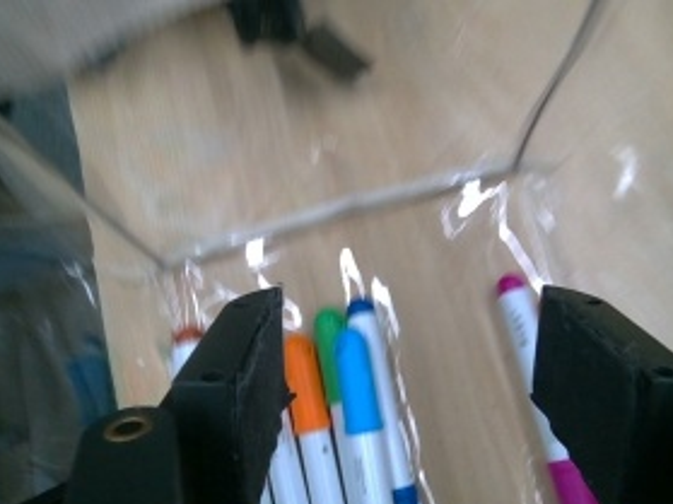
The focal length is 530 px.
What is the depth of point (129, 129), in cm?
30.1
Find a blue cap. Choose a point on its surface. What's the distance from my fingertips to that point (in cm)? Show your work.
Where the fingertips would meet: at (407, 319), depth ≈ 11.2 cm
Blue cap: at (360, 408), depth ≈ 23.0 cm
Forward = object depth − fingertip depth = 23.0 − 11.2 = 11.8 cm
Right of the fingertips ≈ -1.1 cm
Down from the fingertips ≈ 4.6 cm
Total distance = √(forward² + right² + down²) = √(11.8² + (-1.1)² + 4.6²) = 12.7 cm
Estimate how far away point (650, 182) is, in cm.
28.2
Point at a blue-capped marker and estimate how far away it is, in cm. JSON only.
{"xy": [367, 493], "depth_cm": 22.6}
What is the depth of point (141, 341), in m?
0.268
